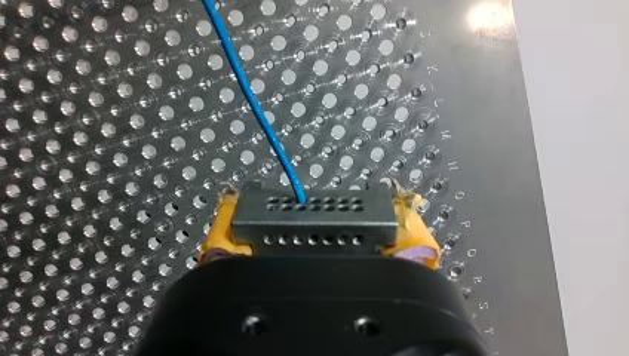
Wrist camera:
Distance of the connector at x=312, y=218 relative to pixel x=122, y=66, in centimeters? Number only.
22.2

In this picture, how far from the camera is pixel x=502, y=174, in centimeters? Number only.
30.5

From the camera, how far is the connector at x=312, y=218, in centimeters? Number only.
11.2

